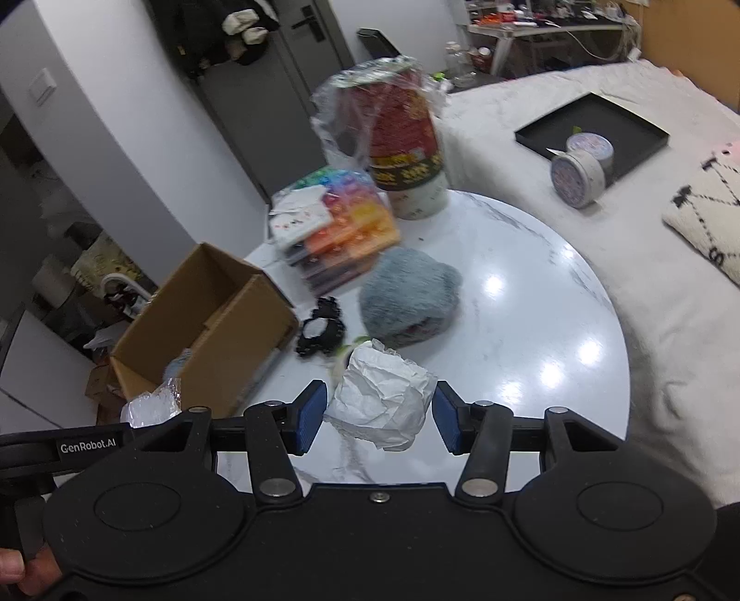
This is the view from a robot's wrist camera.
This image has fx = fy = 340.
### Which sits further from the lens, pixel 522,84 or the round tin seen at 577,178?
That's pixel 522,84.

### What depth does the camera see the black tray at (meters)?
Looks like 0.806 m.

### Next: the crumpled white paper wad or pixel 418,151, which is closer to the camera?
The crumpled white paper wad sits closer.

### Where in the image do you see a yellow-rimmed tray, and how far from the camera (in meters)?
I can't tell, because I don't see any yellow-rimmed tray.

